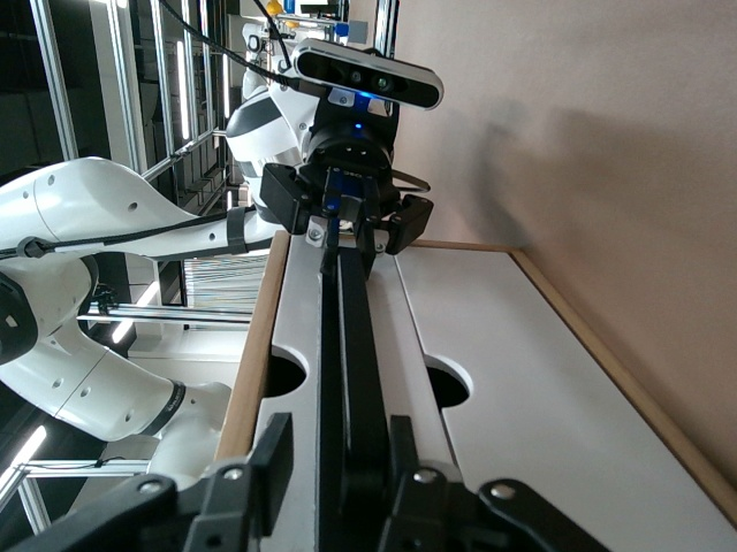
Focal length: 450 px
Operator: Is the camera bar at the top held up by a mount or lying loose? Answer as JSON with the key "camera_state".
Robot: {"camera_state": "mounted"}
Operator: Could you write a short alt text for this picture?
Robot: White robot arms and a black gripper with a camera mounted above it work beside a white, wood-edged cabinet.
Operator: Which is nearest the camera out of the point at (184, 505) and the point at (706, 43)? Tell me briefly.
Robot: Pretty sure it's the point at (184, 505).
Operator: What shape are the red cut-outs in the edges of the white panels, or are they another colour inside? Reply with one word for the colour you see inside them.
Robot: Black
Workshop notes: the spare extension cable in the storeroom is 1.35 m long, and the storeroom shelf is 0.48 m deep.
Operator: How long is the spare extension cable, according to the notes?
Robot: The notes say the spare extension cable is 1.35 m long.
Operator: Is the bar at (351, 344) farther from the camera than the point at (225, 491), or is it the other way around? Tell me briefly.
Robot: The bar at (351, 344) is deeper.
